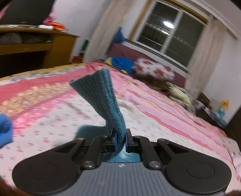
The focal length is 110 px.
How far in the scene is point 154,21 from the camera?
180.3cm

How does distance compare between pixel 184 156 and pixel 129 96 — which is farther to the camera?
pixel 129 96

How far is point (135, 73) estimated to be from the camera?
154.6 centimetres

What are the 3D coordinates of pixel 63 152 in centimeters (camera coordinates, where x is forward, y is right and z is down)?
(7.2, -4.4, 3.7)

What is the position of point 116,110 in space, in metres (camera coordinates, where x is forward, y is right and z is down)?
(0.108, -0.005, 0.006)

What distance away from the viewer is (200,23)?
58.89 inches

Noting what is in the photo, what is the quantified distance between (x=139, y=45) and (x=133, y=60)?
416 mm

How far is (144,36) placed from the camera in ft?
6.49

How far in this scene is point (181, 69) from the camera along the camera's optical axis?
185.6cm

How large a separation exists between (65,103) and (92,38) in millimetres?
1881

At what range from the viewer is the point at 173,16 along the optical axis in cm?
163.0

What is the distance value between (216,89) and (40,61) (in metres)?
2.89

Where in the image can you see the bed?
(173, 108)

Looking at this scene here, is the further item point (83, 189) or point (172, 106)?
point (172, 106)

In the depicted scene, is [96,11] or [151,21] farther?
[151,21]

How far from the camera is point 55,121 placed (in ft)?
0.85

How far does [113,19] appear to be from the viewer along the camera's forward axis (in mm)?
1630

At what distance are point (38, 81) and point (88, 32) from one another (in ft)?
6.41
